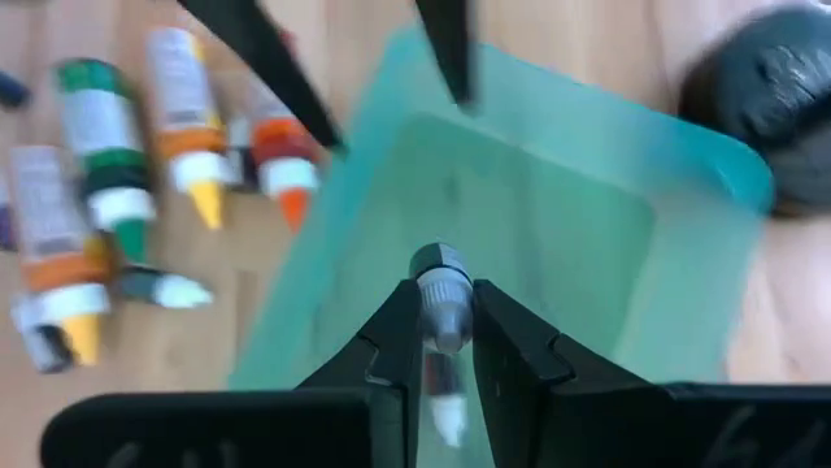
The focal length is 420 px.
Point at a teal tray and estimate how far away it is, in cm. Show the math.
Position in the image: (595, 202)
Edge pixels: (316, 205), (735, 317)
Span in the image = √((735 − 316)² + (317 − 205)²) = 434 px
Real span ≈ 25.5 cm
Distance = focal length × real span / span in the image = 420 × 25.5 / 434 = 24.7 cm
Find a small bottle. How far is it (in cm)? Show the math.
Position in the image: (188, 128)
Edge pixels: (165, 27), (210, 228)
Span in the image = √((210 − 165)² + (228 − 27)²) = 206 px
Real span ≈ 12.1 cm
Distance = focal length × real span / span in the image = 420 × 12.1 / 206 = 24.7 cm
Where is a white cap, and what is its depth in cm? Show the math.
Position in the image: (120, 203)
Edge pixels: (116, 187), (124, 219)
Span in the image = √((124 − 116)² + (219 − 187)²) = 33 px
Real span ≈ 1.8 cm
Distance = focal length × real span / span in the image = 420 × 1.8 / 33 = 22.9 cm
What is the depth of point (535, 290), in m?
0.246
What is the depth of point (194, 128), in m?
0.232
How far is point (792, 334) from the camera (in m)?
0.241
